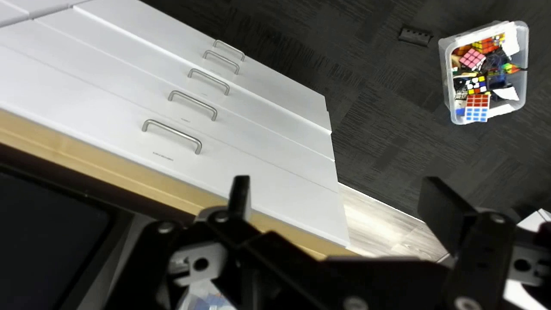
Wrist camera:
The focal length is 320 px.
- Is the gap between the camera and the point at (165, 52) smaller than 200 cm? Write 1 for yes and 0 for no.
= 1
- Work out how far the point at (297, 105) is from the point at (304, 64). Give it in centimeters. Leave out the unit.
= 31.3
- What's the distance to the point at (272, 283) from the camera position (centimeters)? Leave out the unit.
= 8.6
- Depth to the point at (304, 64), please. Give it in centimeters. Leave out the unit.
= 125.5
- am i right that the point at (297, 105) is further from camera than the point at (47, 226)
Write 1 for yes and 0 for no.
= 1
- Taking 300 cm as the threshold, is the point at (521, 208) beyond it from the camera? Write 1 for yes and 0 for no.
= 0
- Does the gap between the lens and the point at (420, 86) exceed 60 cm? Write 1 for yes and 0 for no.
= 1
